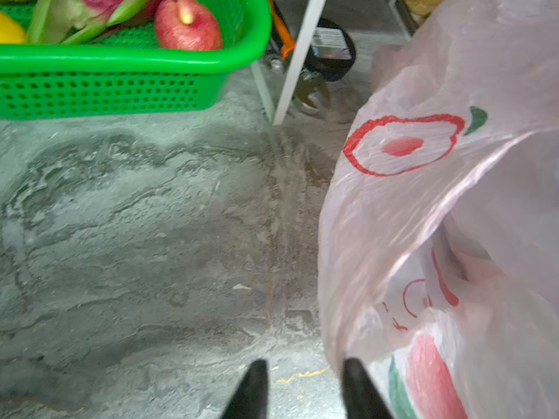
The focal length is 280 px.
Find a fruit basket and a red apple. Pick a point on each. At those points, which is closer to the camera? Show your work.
Fruit basket: pixel (144, 88), depth: about 22.3 cm
Red apple: pixel (188, 27), depth: about 24.9 cm
Compare the depths: 22.3 < 24.9
Answer: fruit basket
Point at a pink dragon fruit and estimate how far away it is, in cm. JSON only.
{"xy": [89, 10], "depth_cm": 22.9}
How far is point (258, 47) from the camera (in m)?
0.217
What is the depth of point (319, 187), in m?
0.308
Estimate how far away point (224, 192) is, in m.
0.269
